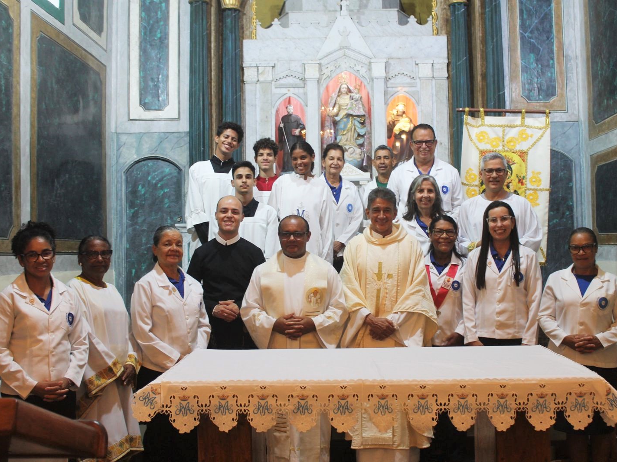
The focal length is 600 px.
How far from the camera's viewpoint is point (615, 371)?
3923mm

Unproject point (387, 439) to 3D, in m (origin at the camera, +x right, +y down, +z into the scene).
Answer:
(0.44, 1.16, 3.33)

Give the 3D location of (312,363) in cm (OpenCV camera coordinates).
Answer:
(2, 70, 317)

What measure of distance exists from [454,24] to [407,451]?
7375mm

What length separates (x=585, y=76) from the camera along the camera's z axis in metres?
8.56

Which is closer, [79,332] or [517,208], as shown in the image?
[79,332]

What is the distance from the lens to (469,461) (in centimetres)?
396

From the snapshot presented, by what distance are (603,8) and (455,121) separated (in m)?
2.36

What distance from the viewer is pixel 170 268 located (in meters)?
4.08

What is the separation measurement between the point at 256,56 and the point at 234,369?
7120mm

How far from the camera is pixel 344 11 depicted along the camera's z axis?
30.2 feet

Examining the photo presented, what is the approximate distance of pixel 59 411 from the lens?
3.40 metres

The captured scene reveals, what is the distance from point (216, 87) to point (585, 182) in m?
5.59

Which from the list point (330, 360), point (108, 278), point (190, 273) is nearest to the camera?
point (330, 360)

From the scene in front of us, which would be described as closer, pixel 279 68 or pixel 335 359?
pixel 335 359

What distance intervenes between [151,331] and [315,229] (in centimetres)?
191

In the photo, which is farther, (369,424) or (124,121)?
(124,121)

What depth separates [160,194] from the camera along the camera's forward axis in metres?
8.96

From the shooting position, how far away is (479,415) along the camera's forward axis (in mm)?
3359

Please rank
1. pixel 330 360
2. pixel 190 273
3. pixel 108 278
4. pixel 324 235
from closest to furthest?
1. pixel 330 360
2. pixel 190 273
3. pixel 324 235
4. pixel 108 278

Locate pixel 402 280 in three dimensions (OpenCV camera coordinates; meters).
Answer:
(0.66, 0.35, 4.23)

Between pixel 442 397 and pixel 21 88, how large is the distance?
5935 mm

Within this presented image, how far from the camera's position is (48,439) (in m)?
0.98
